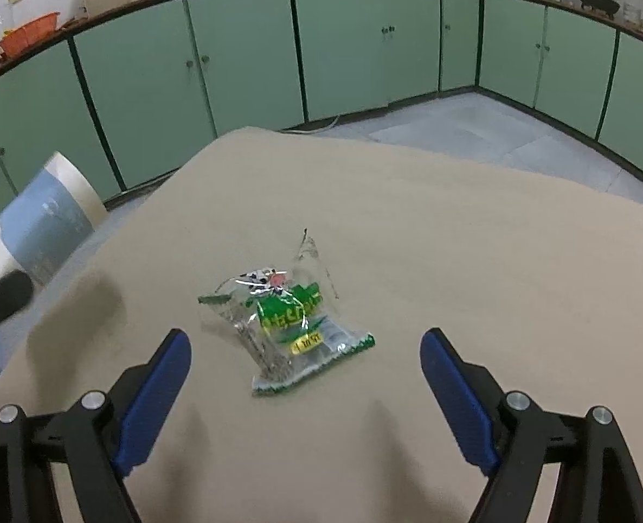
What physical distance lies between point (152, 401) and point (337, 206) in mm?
206

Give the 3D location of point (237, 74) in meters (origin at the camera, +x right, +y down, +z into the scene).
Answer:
(-0.332, -0.747, 1.148)

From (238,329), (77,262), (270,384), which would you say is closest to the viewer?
(270,384)

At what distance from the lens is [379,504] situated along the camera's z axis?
117 mm

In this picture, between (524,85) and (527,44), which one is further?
(524,85)

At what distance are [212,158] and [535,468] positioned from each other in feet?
1.190

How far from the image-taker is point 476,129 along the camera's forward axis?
1.486 m

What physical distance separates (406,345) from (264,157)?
0.783 ft

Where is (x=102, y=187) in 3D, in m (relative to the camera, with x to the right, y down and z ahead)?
(-0.888, -0.294, 1.118)

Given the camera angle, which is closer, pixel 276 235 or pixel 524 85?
pixel 276 235

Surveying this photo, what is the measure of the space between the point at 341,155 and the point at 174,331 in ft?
0.832

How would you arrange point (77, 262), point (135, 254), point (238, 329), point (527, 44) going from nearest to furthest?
point (238, 329) < point (135, 254) < point (77, 262) < point (527, 44)

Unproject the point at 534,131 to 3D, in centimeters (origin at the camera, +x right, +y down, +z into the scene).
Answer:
(120.6, -70.6, 147.9)

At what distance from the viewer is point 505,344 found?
165 millimetres

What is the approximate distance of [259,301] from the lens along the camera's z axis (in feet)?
0.539

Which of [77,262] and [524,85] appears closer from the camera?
[77,262]

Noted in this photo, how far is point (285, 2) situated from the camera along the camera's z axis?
103.4 centimetres

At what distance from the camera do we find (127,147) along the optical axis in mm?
1088

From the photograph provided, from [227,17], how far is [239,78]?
270 mm

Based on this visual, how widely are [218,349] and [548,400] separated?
18.7 centimetres

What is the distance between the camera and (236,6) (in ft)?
3.141

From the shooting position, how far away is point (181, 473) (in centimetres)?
12.8

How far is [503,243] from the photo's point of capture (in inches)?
8.64
